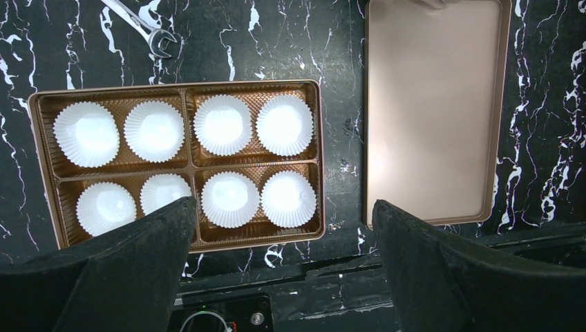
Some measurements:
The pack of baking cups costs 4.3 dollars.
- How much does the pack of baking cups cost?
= The pack of baking cups costs 4.3 dollars.
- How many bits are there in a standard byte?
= Eight bits
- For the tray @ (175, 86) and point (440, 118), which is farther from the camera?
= point (440, 118)
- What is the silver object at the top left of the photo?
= It is a wrench.
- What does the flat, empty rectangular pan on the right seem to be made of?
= Coated metal
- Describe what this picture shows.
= A view from above shows a divided golden tray holding white fluted cups, a flat empty pan and a metal tool on a dark veined surface, with two black gripper fingers in front.
